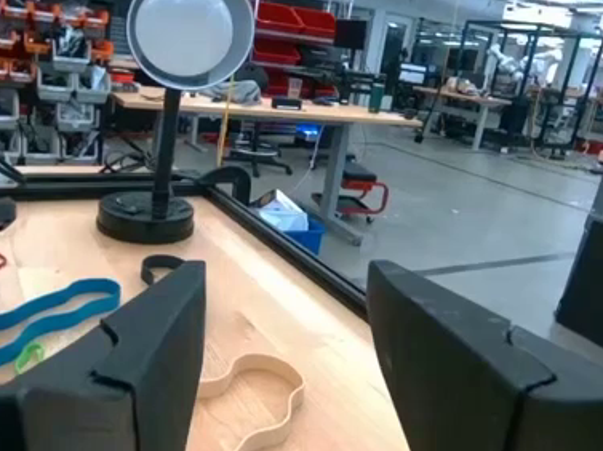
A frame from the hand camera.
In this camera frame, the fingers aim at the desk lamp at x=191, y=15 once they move up.
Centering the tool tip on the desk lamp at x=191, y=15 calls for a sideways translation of 5 cm left.
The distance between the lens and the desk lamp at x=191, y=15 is 50 cm.
